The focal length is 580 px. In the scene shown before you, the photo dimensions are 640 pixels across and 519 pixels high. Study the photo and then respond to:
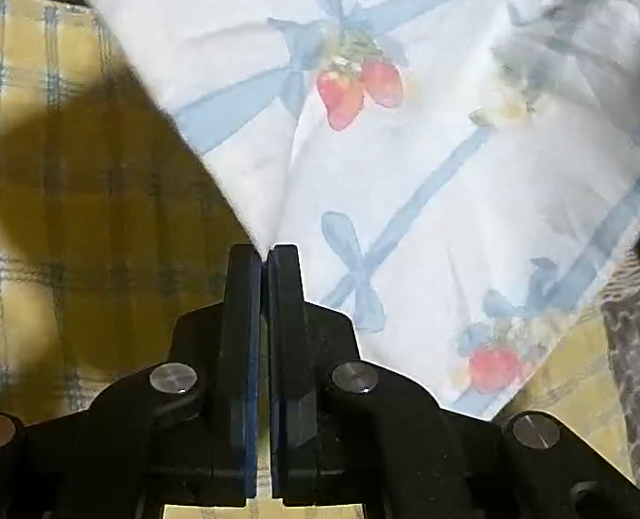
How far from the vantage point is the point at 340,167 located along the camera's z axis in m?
0.154

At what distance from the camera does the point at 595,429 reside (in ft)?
1.425

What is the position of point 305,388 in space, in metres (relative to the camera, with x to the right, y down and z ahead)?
(-0.002, 0.020, 0.088)

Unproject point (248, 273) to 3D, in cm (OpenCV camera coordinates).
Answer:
(-1.4, 0.3, 11.5)

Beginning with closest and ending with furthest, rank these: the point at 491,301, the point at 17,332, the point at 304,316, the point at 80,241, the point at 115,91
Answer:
1. the point at 304,316
2. the point at 491,301
3. the point at 17,332
4. the point at 80,241
5. the point at 115,91

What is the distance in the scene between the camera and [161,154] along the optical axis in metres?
0.273

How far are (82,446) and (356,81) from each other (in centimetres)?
12.6

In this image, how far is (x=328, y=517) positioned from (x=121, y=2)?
24.7cm

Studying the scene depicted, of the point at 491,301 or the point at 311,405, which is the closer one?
the point at 311,405

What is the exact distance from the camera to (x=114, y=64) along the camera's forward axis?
26.9 centimetres

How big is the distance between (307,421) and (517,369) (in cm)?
10.2

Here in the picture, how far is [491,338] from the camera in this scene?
0.543 feet

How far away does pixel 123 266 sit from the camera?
9.66 inches

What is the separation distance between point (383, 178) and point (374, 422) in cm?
9.4

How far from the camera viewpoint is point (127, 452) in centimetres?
7.0

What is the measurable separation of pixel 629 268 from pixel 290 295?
569 millimetres

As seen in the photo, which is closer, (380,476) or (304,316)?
(380,476)

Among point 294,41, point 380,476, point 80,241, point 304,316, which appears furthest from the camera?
point 80,241

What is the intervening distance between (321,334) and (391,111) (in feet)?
0.289

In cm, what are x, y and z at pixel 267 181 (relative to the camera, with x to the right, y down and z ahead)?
(-1.2, -1.8, 13.4)

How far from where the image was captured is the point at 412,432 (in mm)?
76

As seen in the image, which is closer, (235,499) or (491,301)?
(235,499)

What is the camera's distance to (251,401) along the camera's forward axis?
0.280 feet
